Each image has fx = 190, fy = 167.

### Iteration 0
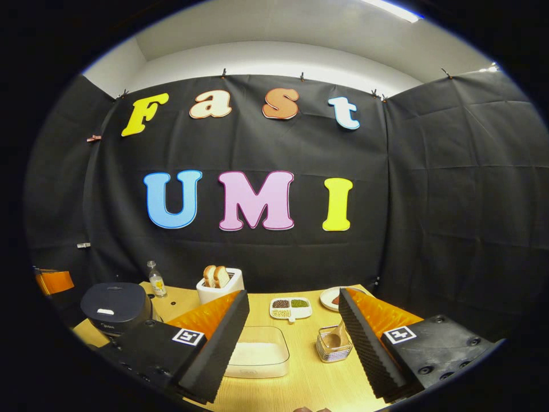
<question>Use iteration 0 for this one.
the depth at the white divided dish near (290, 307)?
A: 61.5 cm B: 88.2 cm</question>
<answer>A</answer>
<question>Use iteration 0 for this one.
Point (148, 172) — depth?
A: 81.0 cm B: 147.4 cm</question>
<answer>A</answer>

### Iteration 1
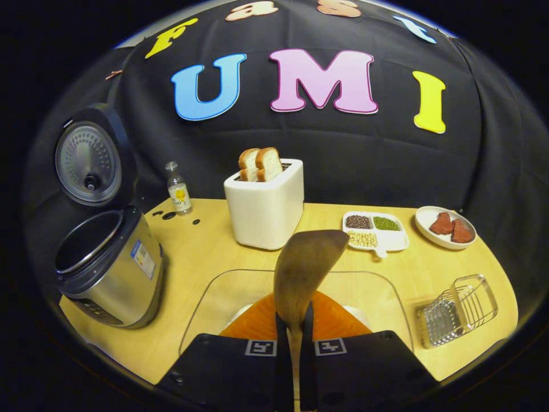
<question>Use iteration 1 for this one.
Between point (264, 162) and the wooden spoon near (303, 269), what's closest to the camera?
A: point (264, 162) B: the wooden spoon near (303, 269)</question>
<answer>B</answer>
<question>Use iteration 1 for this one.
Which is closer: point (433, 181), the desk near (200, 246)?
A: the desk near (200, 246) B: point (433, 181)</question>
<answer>A</answer>
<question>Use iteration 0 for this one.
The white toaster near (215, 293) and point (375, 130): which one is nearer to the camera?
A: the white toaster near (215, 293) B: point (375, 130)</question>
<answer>A</answer>
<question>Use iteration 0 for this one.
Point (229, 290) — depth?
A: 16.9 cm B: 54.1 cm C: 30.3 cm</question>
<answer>B</answer>
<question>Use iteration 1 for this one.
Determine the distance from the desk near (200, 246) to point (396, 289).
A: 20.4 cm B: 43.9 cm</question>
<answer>B</answer>
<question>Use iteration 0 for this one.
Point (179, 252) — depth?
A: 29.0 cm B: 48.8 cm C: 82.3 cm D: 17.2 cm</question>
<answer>C</answer>
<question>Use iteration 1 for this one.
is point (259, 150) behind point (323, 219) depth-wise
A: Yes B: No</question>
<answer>B</answer>
